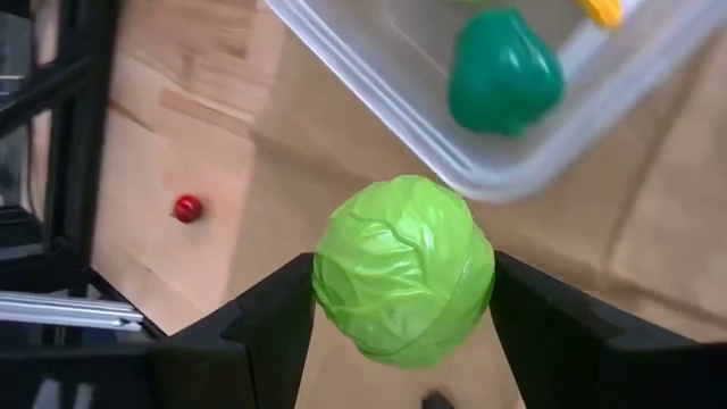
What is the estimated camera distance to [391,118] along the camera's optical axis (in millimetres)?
153

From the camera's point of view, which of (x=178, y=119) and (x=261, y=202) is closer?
(x=261, y=202)

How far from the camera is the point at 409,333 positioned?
0.09 metres

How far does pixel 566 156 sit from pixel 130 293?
42.6 cm

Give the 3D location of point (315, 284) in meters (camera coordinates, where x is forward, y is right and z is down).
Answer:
(0.094, -0.014, 0.020)

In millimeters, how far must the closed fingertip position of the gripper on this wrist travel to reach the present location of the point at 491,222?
107

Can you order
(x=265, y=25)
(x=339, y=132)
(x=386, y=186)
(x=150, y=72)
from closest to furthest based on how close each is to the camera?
(x=386, y=186)
(x=339, y=132)
(x=265, y=25)
(x=150, y=72)

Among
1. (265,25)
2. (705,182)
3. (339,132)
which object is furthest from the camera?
(265,25)

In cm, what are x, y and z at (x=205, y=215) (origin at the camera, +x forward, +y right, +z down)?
(31.6, -14.3, 0.8)

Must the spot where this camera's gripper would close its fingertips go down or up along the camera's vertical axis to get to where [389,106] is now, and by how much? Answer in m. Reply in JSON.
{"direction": "up", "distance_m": 0.061}

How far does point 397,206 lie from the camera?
92 mm

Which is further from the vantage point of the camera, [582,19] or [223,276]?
[223,276]

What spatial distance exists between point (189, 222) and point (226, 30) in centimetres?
15.8

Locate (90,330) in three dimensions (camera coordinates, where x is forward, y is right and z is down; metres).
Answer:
(0.384, -0.296, 0.131)

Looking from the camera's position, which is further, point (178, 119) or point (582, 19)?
point (178, 119)

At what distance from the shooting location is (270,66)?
0.27m

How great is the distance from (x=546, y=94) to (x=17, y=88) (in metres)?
0.42

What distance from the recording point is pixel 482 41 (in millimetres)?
155

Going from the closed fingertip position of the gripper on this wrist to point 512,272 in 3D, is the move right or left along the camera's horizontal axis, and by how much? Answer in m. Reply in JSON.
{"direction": "right", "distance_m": 0.024}

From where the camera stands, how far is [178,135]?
0.33 meters

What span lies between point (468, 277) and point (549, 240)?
119 mm

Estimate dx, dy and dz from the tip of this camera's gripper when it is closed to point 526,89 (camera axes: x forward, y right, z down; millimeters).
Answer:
(39, 53, -66)

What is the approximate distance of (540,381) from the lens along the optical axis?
0.251 feet

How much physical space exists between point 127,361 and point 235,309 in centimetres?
3.6

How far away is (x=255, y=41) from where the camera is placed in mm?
272

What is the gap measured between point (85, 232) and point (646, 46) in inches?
20.40

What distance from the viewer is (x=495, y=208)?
0.20 meters
